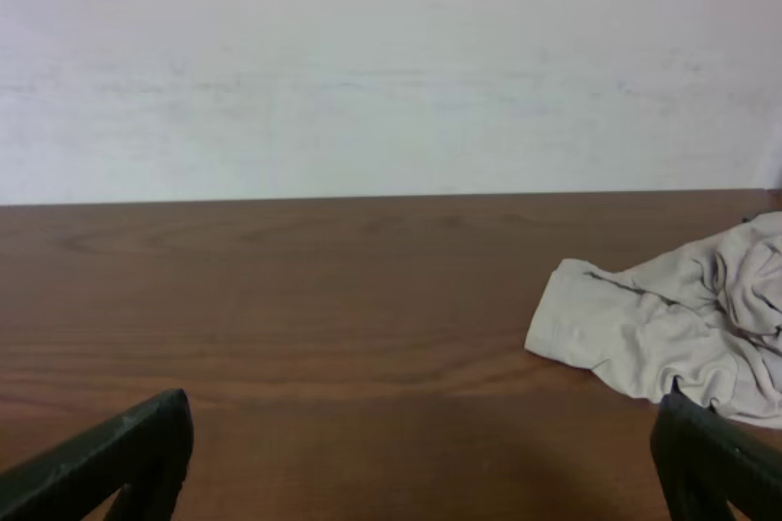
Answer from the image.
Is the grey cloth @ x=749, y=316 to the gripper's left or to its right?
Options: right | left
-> right
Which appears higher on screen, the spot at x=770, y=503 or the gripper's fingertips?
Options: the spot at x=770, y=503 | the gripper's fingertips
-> the gripper's fingertips
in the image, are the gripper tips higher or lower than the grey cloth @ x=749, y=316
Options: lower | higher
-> lower
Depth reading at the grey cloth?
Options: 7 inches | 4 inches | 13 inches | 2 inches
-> 13 inches
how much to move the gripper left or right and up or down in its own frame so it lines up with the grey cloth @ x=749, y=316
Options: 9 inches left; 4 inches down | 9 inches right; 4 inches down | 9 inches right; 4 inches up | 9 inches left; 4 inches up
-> 9 inches right; 4 inches down
